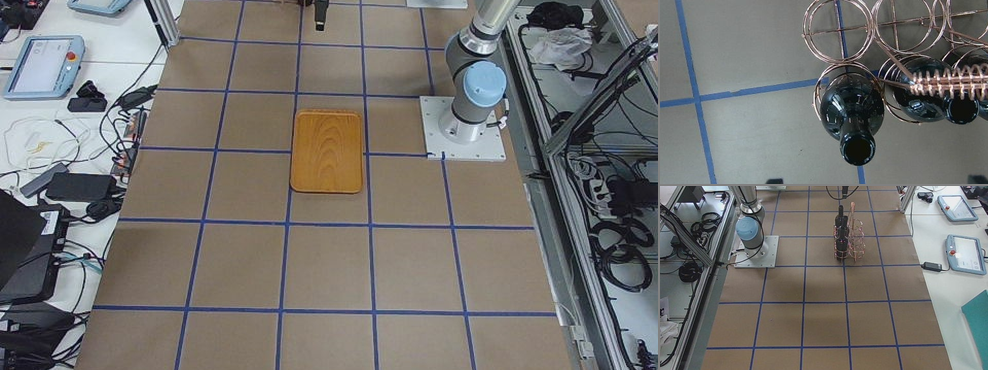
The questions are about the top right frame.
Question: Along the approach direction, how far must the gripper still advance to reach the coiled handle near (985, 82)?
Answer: 0.9 centimetres

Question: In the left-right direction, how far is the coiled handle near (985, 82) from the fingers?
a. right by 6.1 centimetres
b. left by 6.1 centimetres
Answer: a

